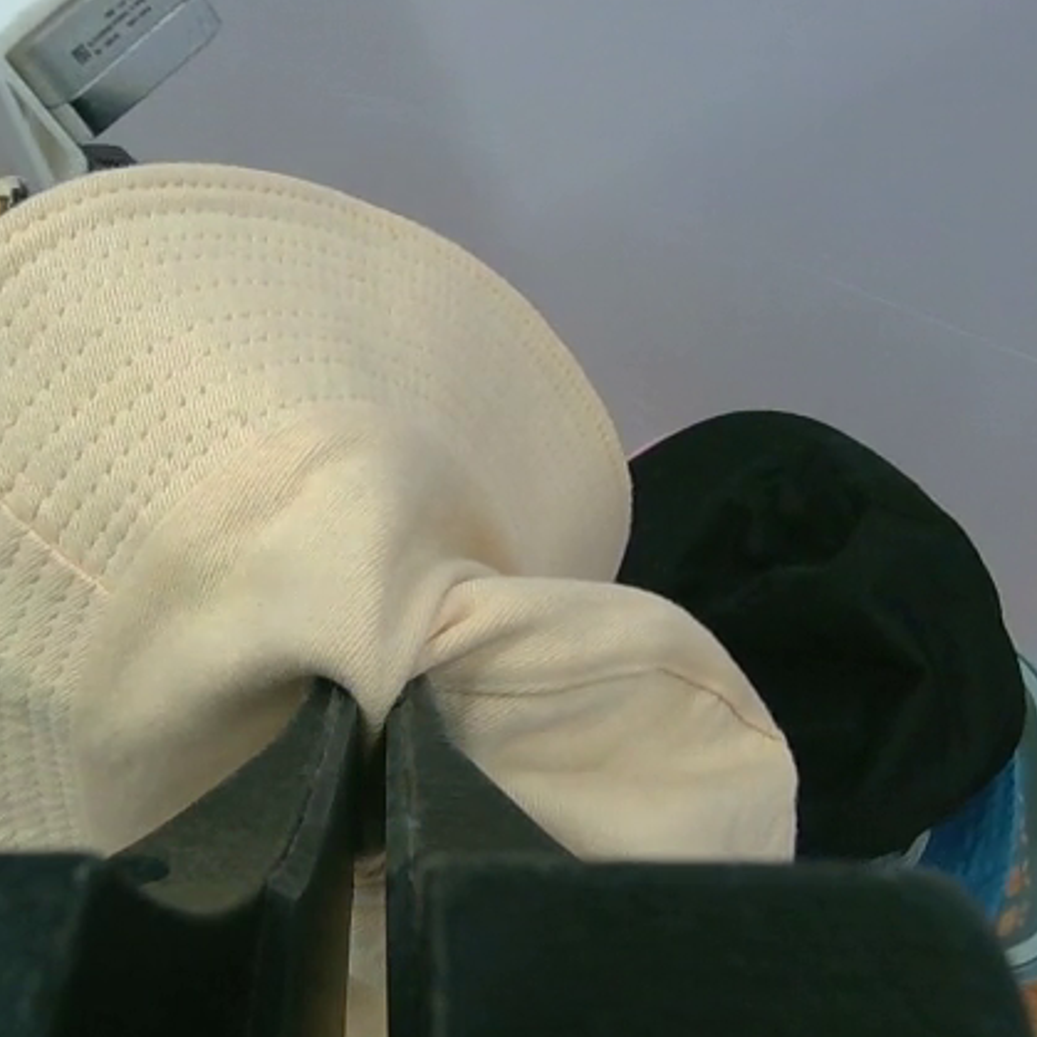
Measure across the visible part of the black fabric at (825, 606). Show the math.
Actual span ≈ 22.8 cm
Opposite edges: (704, 424), (957, 806)
Apparent span = √((957 − 704)² + (806 − 424)²) = 458 px
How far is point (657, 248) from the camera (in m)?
0.637
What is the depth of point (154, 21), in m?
0.204
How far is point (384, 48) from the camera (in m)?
0.645
